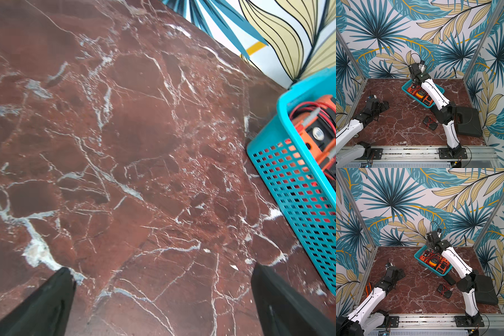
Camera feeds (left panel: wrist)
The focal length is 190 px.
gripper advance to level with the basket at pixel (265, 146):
21.7 cm.
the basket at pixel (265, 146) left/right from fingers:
Right: 16.1 cm.
